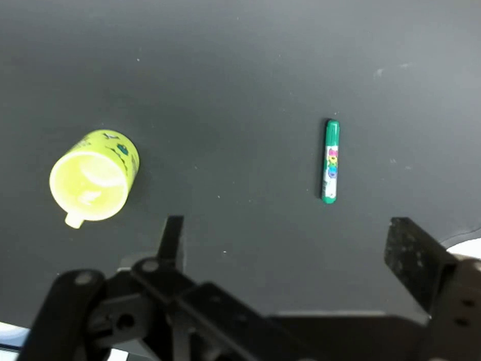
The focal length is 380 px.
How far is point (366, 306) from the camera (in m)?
0.643
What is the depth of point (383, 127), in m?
0.515
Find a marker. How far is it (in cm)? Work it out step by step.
Location: (331, 160)
Endpoints: (328, 203), (333, 120)
Span in the image = sqrt((333 - 328)**2 + (203 - 120)**2) = 83 px
Real span ~ 11.8 cm
Distance from the camera = focal length * real span / span in the image = 380 * 11.8 / 83 = 54.0 cm
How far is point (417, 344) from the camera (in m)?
0.078
